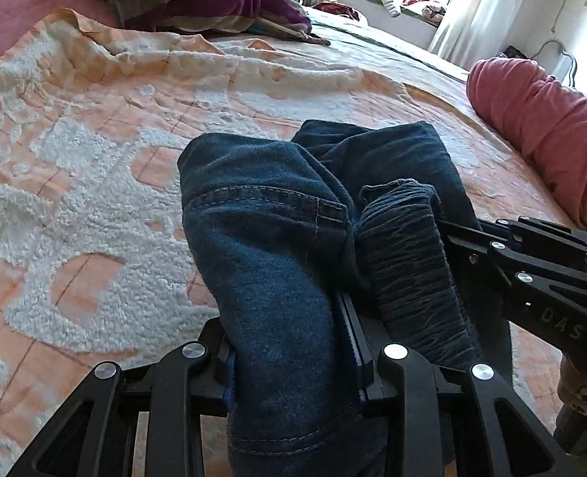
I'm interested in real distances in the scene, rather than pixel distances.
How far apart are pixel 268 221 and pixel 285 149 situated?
0.040 metres

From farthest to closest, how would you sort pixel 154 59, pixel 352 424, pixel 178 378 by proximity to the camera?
pixel 154 59 → pixel 352 424 → pixel 178 378

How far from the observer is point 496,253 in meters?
0.107

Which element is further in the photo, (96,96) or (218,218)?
(96,96)

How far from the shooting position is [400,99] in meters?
0.513

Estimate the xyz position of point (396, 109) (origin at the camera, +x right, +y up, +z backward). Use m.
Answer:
(0.188, 0.233, -0.480)

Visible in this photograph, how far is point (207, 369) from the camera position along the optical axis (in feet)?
0.251

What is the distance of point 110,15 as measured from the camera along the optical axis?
32.3cm

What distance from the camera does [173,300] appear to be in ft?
0.567

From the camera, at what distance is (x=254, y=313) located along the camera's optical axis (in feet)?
0.300

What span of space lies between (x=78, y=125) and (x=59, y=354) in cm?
24.5

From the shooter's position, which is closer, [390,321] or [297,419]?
[297,419]

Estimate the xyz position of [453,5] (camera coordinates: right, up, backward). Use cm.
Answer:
(151.4, 215.3, -183.0)

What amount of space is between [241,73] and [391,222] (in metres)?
0.356

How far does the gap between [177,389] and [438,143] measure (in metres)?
0.186

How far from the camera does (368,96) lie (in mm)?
472

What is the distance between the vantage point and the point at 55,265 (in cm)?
15.6
